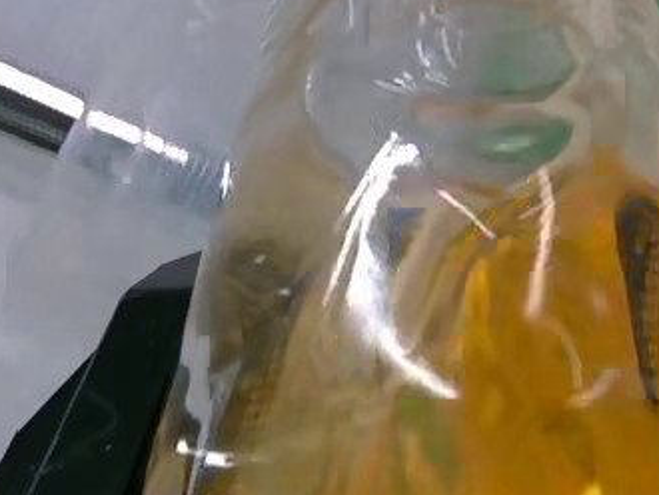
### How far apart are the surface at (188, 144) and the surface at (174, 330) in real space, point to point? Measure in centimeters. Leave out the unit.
27.9

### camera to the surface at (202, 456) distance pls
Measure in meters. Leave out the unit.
0.064

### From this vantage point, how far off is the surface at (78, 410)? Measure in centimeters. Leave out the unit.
6.8

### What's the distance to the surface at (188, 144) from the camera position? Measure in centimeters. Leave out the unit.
34.2

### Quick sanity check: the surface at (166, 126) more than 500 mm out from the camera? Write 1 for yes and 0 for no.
0

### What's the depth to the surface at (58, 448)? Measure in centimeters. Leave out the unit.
6.6

